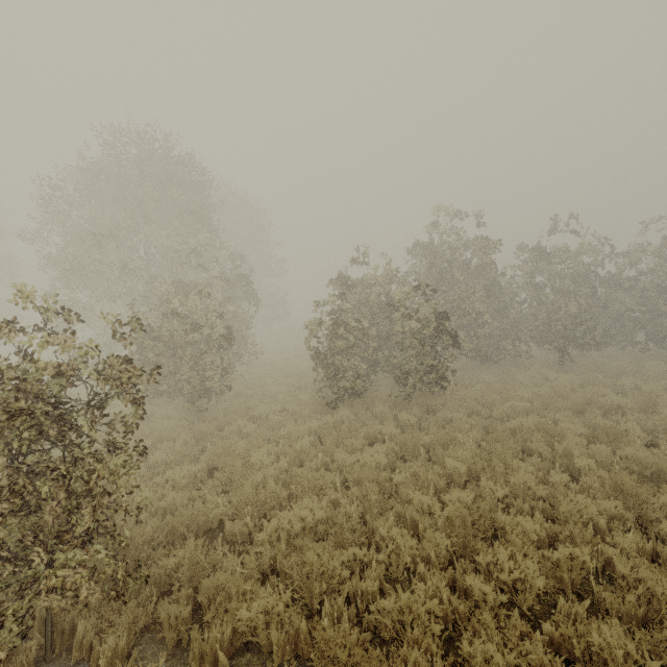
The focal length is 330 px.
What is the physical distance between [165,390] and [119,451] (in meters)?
8.13

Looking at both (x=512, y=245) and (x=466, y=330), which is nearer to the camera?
(x=466, y=330)

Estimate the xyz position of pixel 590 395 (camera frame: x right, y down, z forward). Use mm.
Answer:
(8630, 2083, 11203)

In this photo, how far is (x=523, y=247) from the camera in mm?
16891

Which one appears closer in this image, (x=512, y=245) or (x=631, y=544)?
(x=631, y=544)

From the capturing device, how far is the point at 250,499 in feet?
19.7

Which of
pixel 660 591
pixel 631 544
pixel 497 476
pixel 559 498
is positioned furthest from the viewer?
pixel 497 476

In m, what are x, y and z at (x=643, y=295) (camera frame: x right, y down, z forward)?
(14.35, -1.76, 15.44)

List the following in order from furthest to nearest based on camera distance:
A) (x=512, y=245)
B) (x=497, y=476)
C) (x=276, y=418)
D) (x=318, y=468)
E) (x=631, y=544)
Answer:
(x=512, y=245) → (x=276, y=418) → (x=318, y=468) → (x=497, y=476) → (x=631, y=544)

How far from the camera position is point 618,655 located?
122 inches

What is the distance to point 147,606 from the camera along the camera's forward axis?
440 cm

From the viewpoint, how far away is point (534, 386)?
44.3 feet

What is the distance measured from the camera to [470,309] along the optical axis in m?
14.6

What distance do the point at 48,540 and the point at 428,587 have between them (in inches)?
181

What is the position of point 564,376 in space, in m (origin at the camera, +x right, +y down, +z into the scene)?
(9.12, 1.71, 13.17)

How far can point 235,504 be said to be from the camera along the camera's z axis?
19.8ft

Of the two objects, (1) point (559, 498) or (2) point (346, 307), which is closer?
(1) point (559, 498)

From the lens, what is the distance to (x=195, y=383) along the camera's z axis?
1077cm

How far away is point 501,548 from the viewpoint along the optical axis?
450 centimetres

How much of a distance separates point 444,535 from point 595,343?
1461cm

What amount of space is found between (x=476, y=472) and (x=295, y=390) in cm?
947

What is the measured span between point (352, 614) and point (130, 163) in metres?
19.1

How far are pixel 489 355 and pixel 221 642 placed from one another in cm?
1620
